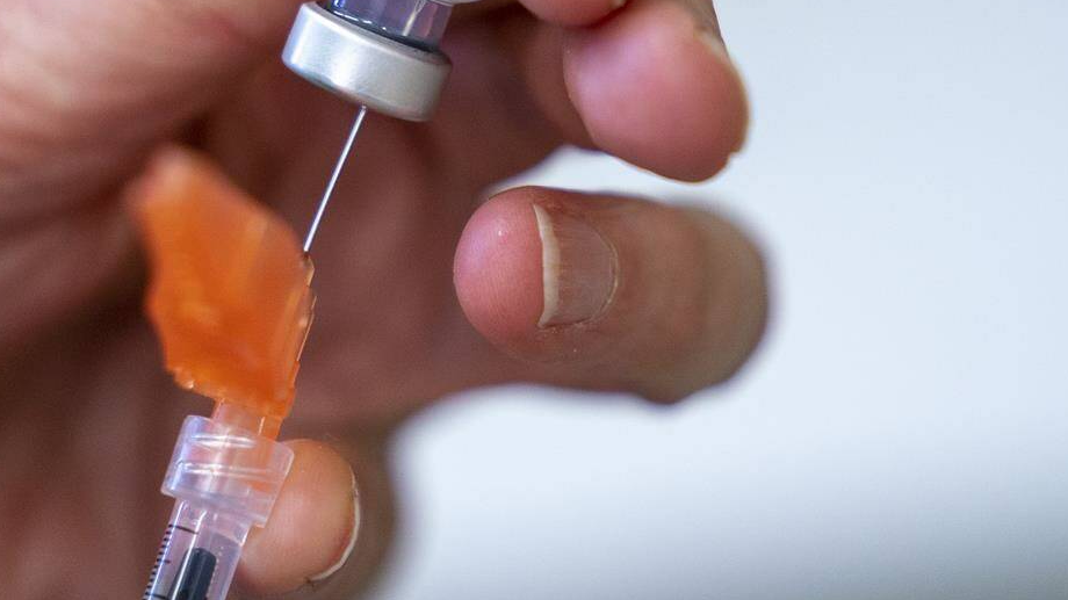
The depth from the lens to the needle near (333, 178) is 7.2 in.
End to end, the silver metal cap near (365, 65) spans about 0.5 in.
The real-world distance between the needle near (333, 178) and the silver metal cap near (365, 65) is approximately 0.8 in.
